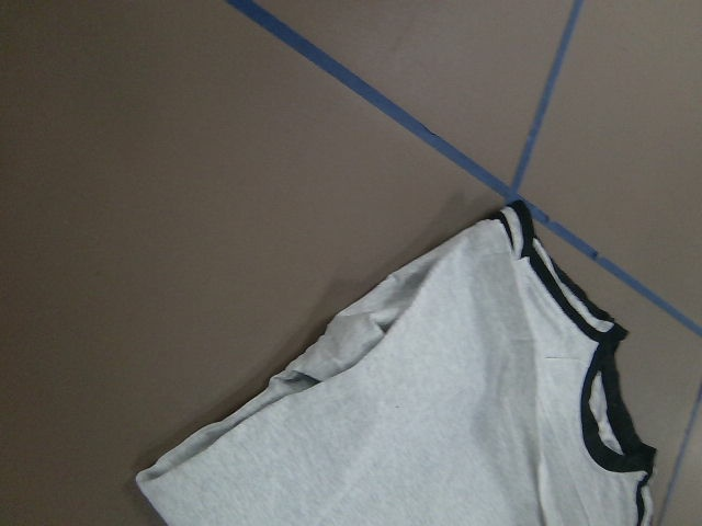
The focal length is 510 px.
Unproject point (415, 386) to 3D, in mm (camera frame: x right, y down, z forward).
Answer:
(43, 81, 345)

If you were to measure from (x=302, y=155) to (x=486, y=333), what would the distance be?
0.611 feet

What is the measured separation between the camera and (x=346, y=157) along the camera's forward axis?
1.034ft

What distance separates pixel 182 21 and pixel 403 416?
0.889ft

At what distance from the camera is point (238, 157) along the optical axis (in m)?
0.286

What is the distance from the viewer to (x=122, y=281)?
0.266 m

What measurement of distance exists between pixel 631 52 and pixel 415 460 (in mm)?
372

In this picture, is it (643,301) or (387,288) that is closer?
(387,288)

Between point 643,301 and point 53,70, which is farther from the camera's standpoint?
point 643,301

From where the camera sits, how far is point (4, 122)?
0.774ft

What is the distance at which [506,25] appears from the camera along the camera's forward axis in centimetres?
35.9

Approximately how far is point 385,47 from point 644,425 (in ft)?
1.364

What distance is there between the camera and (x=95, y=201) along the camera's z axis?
257 mm

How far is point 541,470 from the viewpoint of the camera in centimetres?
41.5

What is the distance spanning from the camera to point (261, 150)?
29.1 cm

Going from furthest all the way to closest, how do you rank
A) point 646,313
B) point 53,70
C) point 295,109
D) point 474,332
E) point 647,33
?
point 646,313, point 647,33, point 474,332, point 295,109, point 53,70

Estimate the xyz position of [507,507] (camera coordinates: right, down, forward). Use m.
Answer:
(0.123, 0.191, 0.401)

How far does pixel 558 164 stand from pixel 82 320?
0.343m

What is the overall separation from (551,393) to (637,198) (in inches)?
7.32

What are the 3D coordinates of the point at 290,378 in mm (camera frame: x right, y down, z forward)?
(-37, 68, 309)

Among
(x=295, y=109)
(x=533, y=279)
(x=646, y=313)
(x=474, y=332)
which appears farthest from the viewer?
(x=646, y=313)

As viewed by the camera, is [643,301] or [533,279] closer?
[533,279]

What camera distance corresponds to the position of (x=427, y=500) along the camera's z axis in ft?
1.191
